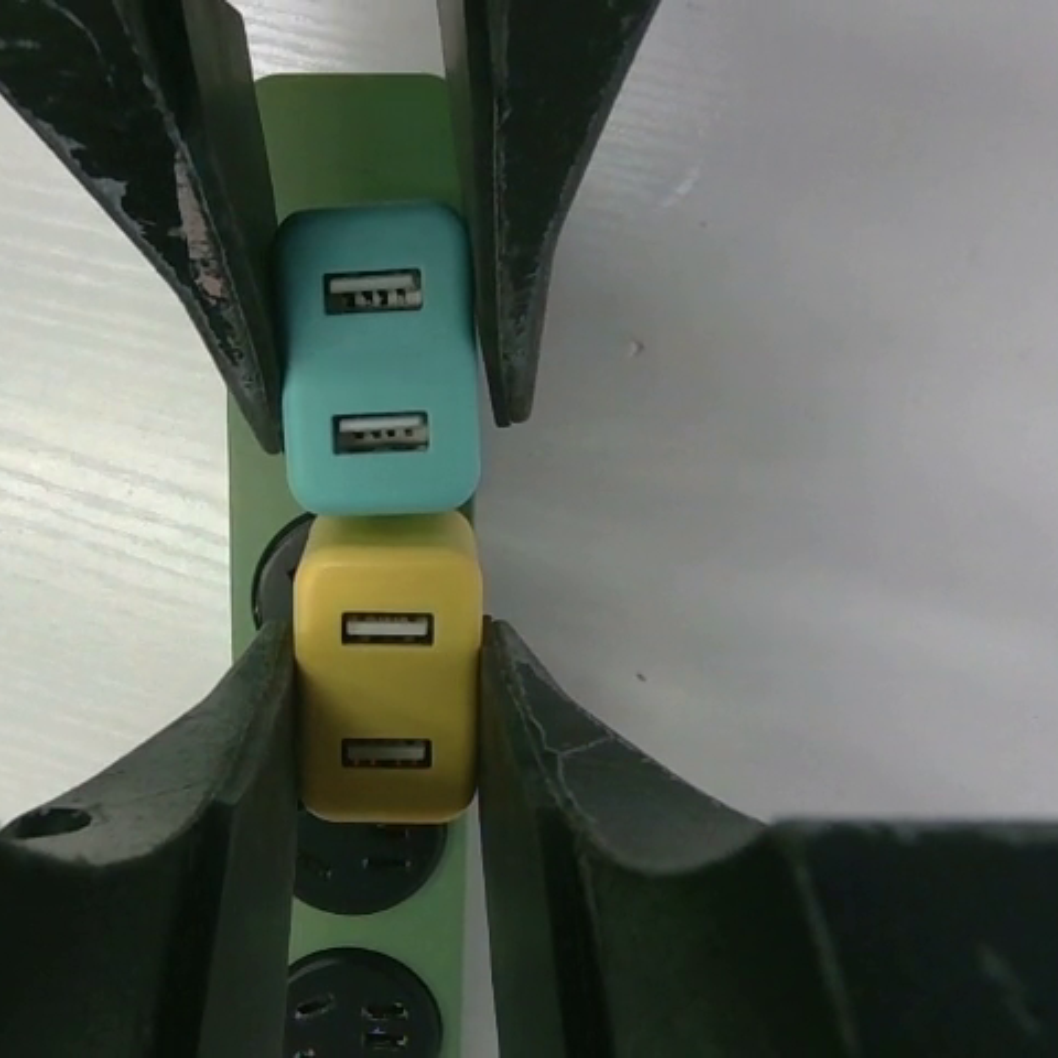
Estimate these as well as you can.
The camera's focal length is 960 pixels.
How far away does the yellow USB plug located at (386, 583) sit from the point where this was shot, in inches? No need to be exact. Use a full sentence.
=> In this image, the depth of the yellow USB plug located at (386, 583) is roughly 5 inches.
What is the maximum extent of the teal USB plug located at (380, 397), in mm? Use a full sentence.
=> The true length of the teal USB plug located at (380, 397), not its pixel size, is 39 millimetres.
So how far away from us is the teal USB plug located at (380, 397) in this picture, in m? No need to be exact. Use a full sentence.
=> Along the camera's viewing axis, the teal USB plug located at (380, 397) is 0.12 metres out.
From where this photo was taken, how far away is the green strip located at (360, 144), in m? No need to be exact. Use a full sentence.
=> The green strip located at (360, 144) has a depth from the camera of 0.16 metres.
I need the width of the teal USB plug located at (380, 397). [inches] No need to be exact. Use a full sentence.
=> The teal USB plug located at (380, 397) is roughly 1 inch across.
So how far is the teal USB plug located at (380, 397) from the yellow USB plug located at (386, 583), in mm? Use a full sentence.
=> Between the teal USB plug located at (380, 397) and the yellow USB plug located at (386, 583), the distance is 24 millimetres.
